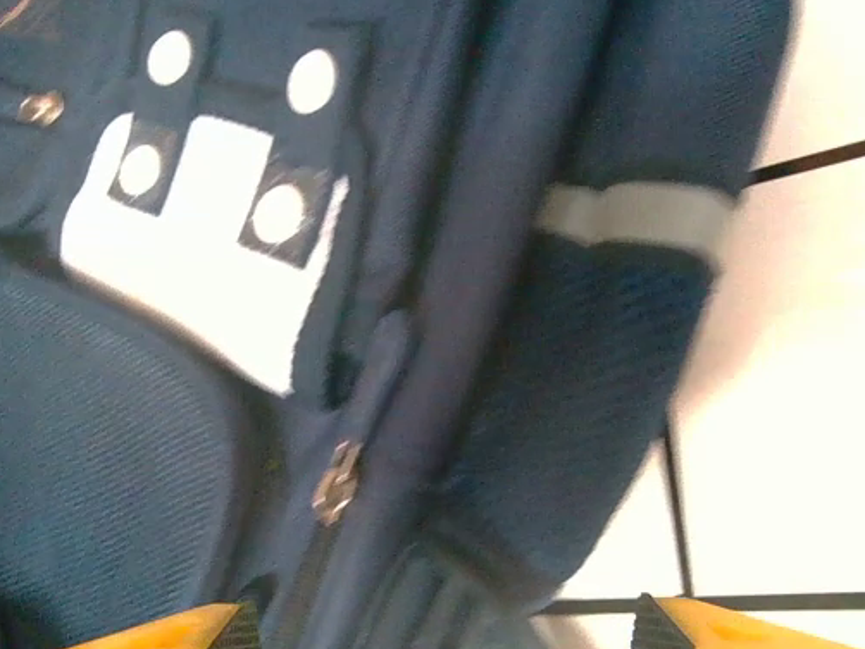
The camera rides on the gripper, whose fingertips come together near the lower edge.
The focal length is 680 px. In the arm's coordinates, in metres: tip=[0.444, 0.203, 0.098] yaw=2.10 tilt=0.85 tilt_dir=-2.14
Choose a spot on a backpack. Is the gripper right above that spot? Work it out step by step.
Backpack: pixel (295, 279)
Going straight down, the gripper lands at: (602, 605)
Offset right in the image ~ -0.056 m
Offset up in the image ~ 0.078 m
Image right, in the arm's axes = (cos(yaw), sin(yaw)) = (cos(2.10), sin(2.10)) = (-0.505, 0.863)
Image up, in the arm's axes = (-sin(yaw), cos(yaw)) = (-0.863, -0.505)
Move = offset right * image right + offset up * image up = -0.056 * (-0.505, 0.863) + 0.078 * (-0.863, -0.505) = (-0.039, -0.088) m
Goal = tip + move = (0.444, 0.203) + (-0.039, -0.088) = (0.405, 0.115) m
Distance to move = sqrt((-0.039)**2 + (-0.088)**2) = 0.096 m
Lined up (within 0.02 m)? 0.096 >= 0.02, so no
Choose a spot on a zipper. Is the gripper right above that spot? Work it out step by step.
Zipper: pixel (390, 345)
Going straight down, the gripper lands at: (602, 605)
Offset right in the image ~ -0.029 m
Offset up in the image ~ 0.057 m
Image right, in the arm's axes = (cos(yaw), sin(yaw)) = (cos(2.10), sin(2.10)) = (-0.505, 0.863)
Image up, in the arm's axes = (-sin(yaw), cos(yaw)) = (-0.863, -0.505)
Move = offset right * image right + offset up * image up = -0.029 * (-0.505, 0.863) + 0.057 * (-0.863, -0.505) = (-0.035, -0.054) m
Goal = tip + move = (0.444, 0.203) + (-0.035, -0.054) = (0.409, 0.149) m
Distance to move = sqrt((-0.035)**2 + (-0.054)**2) = 0.064 m
Lined up (within 0.02 m)? 0.064 >= 0.02, so no
